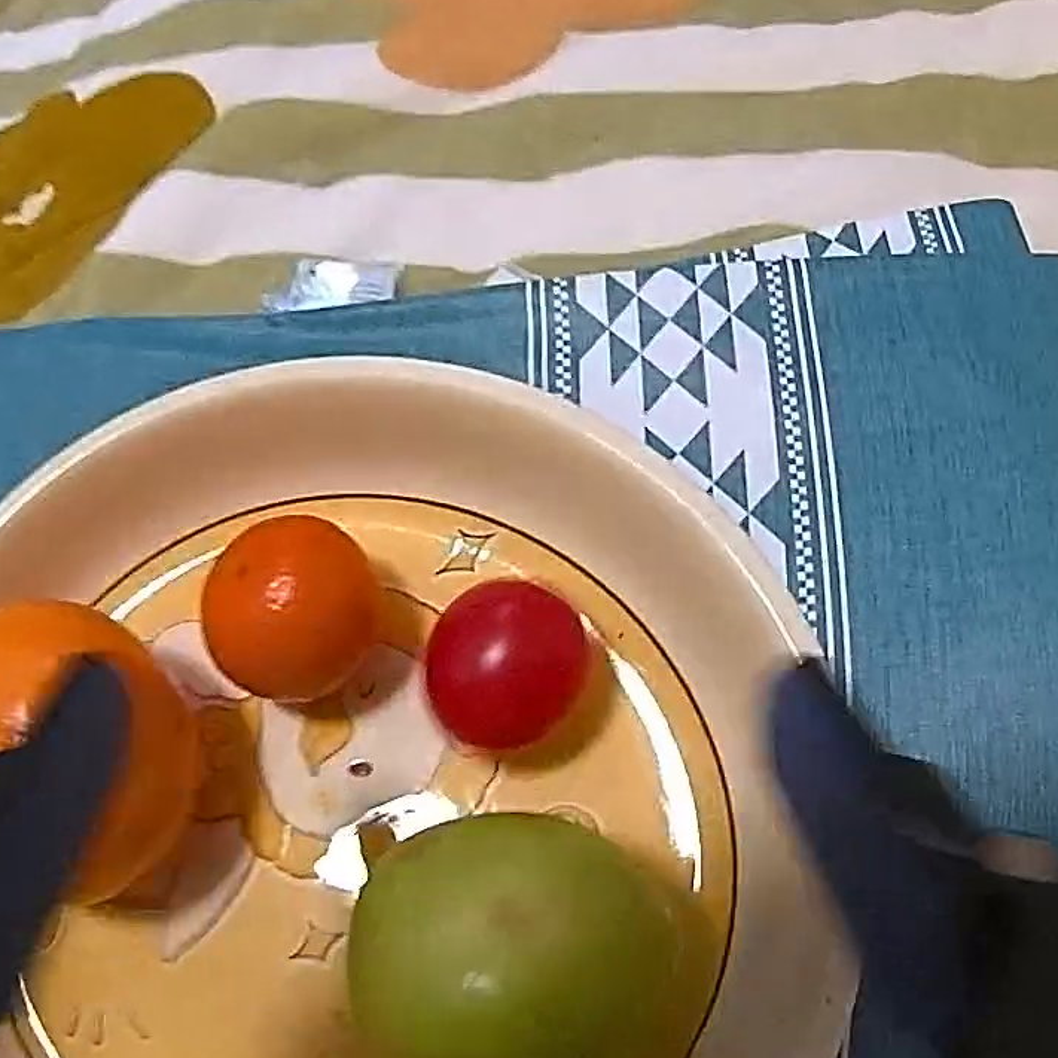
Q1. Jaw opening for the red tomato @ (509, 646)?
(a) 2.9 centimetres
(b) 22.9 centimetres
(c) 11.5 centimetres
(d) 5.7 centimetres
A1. a

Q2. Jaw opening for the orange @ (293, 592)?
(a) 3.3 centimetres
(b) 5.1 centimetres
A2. a

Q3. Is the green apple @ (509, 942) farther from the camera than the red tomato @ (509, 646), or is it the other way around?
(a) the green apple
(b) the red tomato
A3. b

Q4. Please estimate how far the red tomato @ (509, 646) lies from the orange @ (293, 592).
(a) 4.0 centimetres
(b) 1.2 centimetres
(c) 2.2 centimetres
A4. a

